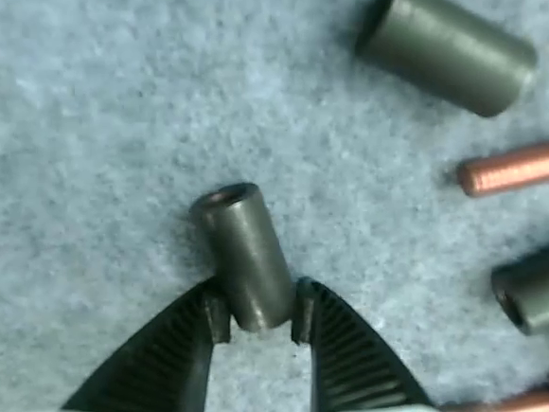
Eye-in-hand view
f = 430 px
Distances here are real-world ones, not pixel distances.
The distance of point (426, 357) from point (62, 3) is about 0.13 meters.
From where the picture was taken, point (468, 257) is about 0.12 meters away.
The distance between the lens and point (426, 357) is 0.13 meters.
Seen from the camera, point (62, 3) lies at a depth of 0.09 meters.
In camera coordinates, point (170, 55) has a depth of 0.10 meters.
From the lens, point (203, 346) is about 0.10 meters away.
